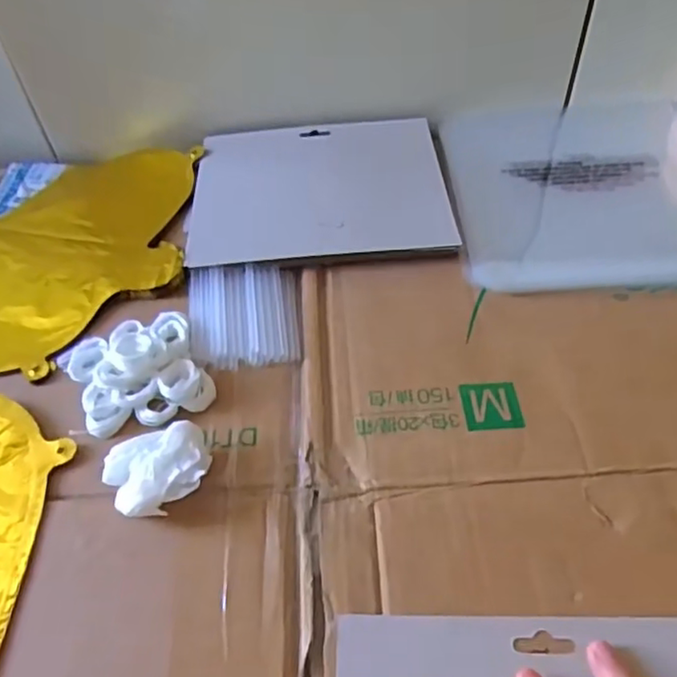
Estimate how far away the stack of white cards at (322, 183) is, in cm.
50.6
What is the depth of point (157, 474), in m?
0.336
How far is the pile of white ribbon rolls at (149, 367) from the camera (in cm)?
39.5
